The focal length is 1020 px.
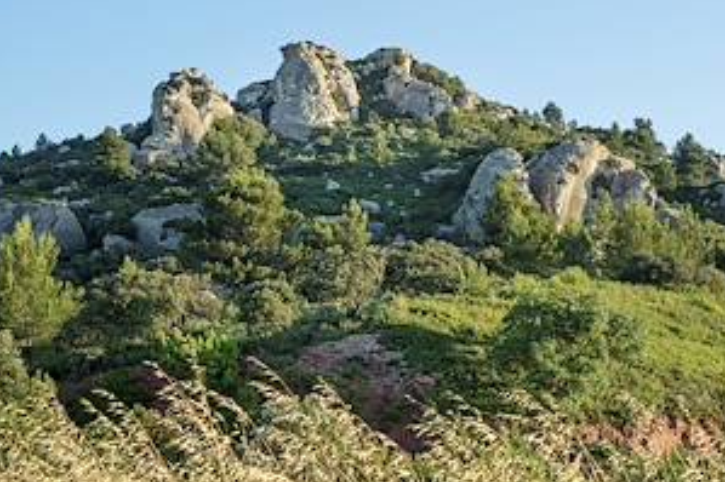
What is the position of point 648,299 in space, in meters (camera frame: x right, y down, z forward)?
(9.85, 1.99, 35.34)

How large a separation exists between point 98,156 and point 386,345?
5490 cm

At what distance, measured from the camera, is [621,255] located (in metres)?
44.4

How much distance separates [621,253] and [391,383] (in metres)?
25.6

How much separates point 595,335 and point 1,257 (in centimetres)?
2477

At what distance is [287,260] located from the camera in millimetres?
44359

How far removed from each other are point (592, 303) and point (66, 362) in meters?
13.3

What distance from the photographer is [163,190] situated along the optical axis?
6401 cm

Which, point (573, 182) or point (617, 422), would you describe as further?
point (573, 182)

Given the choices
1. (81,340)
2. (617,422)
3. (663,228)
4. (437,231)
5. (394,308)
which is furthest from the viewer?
(437,231)

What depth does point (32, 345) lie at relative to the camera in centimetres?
3303

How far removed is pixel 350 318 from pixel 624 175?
144ft

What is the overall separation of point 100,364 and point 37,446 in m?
19.1

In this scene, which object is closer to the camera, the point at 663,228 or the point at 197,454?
the point at 197,454

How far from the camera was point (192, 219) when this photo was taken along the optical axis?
173 feet

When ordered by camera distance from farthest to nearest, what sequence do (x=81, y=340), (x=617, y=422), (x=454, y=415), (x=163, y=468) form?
1. (x=81, y=340)
2. (x=617, y=422)
3. (x=454, y=415)
4. (x=163, y=468)

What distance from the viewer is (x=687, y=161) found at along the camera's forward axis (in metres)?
79.4

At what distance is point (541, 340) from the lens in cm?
2131

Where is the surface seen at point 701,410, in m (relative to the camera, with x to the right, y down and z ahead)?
(7.21, 3.60, 21.88)

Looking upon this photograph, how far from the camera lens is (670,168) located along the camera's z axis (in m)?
74.4

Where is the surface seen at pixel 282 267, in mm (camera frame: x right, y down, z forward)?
(-3475, 1145, 44497)

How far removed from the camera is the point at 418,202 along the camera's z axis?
64.0 meters

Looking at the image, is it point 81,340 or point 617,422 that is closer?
point 617,422
